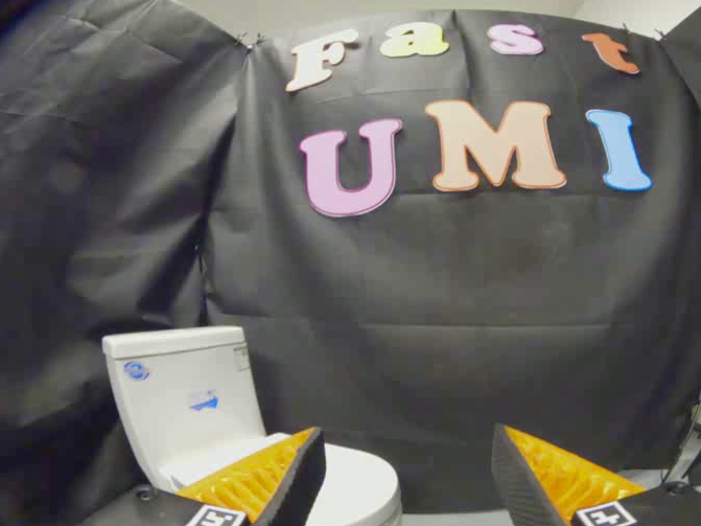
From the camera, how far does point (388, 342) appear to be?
0.85 meters

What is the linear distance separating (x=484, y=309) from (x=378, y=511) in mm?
580

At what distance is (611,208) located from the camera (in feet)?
2.28

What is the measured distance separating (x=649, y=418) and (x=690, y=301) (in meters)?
0.41

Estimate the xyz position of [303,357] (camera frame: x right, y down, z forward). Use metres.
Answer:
(-0.141, 0.300, 0.936)

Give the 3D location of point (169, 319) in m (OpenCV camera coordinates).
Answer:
(-0.531, 0.164, 0.883)

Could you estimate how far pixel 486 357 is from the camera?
0.76 meters

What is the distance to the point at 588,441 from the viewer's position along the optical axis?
2.057ft

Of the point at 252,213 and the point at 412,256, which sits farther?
the point at 252,213

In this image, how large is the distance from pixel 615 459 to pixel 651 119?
121.8cm

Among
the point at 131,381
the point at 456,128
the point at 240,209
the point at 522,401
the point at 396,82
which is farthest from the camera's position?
the point at 240,209

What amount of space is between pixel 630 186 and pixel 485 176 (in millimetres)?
421

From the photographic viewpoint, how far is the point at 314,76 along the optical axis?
1066 millimetres

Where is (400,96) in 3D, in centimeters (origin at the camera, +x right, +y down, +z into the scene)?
(12.4, -58.9, 93.0)

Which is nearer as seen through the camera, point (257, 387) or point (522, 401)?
point (522, 401)

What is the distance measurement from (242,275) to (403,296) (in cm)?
50.9

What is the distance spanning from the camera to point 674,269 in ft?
2.00

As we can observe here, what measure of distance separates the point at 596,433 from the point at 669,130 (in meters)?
1.10

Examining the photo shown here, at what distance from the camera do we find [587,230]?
0.71 meters

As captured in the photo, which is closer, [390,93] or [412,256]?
[412,256]

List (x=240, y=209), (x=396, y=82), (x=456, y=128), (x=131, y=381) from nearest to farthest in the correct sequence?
(x=131, y=381) < (x=456, y=128) < (x=396, y=82) < (x=240, y=209)

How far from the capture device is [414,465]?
773 mm

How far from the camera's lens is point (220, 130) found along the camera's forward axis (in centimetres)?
112.2
